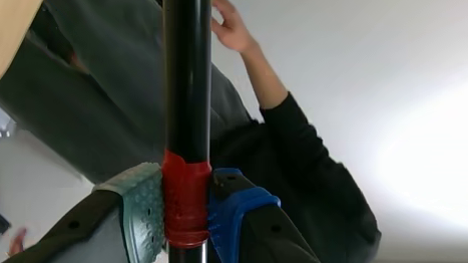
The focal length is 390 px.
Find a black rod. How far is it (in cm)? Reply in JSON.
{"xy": [185, 51], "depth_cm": 10.5}
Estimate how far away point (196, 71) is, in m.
0.108
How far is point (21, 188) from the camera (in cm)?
224.7
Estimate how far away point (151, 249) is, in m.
0.121
